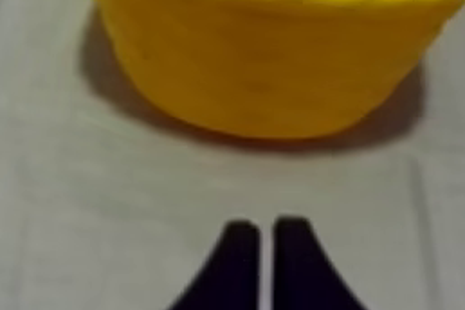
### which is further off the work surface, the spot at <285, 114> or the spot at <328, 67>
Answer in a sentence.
Of the spot at <285, 114> and the spot at <328, 67>, the spot at <328, 67> is higher.

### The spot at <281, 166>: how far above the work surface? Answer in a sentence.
The spot at <281, 166> is 0.000 m above the work surface.

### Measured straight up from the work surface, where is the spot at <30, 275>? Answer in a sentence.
Relative to the work surface, the height of the spot at <30, 275> is 0.000 m.

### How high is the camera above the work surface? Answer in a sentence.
The camera is 0.260 m above the work surface.

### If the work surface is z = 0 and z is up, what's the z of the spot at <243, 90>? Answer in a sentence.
Measured up from the work surface, the spot at <243, 90> is at 0.041 m.

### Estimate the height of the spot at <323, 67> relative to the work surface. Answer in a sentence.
Measured up from the work surface, the spot at <323, 67> is at 0.062 m.

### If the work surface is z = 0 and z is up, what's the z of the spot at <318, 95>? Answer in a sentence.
Relative to the work surface, the height of the spot at <318, 95> is 0.040 m.

